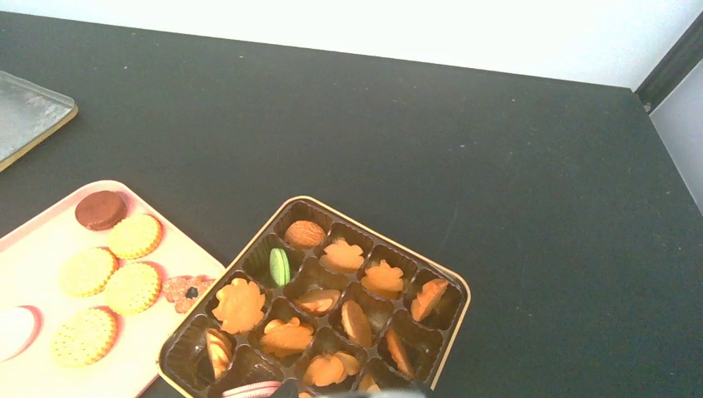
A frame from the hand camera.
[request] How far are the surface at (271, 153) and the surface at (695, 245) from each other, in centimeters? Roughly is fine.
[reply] 49 cm.
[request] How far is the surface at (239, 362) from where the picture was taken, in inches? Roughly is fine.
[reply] 11 in.
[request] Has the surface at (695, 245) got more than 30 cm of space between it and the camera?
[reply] Yes.
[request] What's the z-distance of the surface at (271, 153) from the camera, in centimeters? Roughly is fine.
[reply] 44 cm.
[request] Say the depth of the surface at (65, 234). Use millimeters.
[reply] 361 mm.
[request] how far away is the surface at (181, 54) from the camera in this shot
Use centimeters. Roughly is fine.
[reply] 56 cm.
